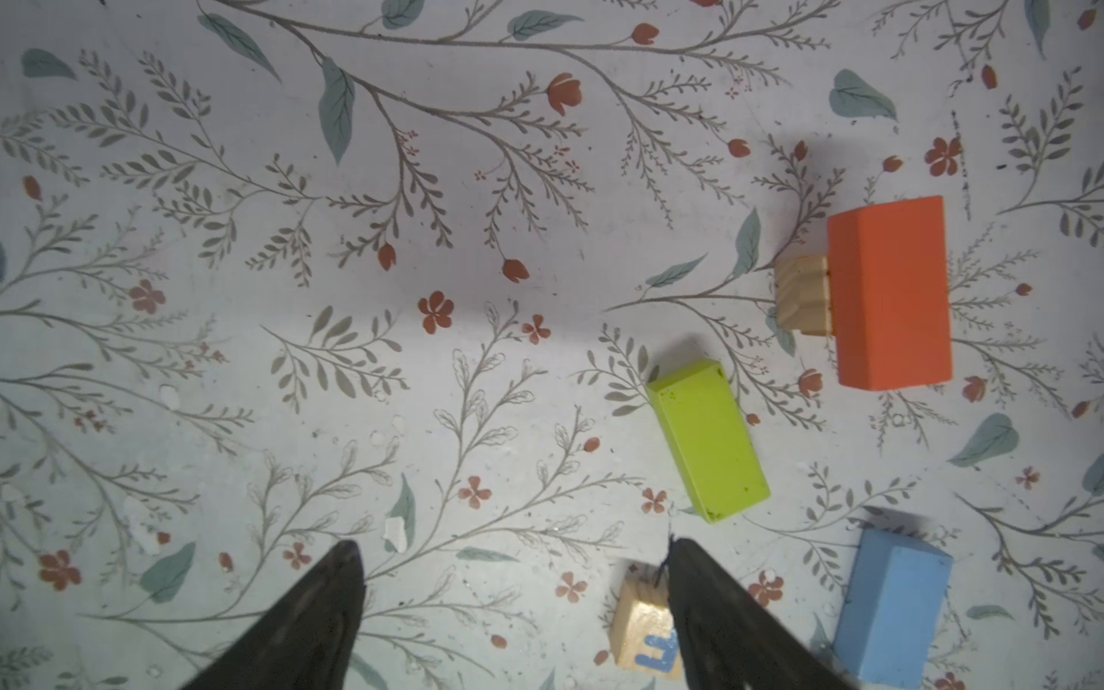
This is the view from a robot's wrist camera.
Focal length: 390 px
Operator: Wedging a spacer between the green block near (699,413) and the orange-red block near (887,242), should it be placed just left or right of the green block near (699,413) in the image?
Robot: right
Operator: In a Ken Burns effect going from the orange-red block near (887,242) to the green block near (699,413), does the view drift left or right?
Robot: left
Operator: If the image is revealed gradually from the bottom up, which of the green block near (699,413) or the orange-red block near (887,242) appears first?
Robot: the green block
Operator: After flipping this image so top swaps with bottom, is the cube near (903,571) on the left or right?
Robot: right
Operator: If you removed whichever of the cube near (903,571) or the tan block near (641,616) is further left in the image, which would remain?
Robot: the cube
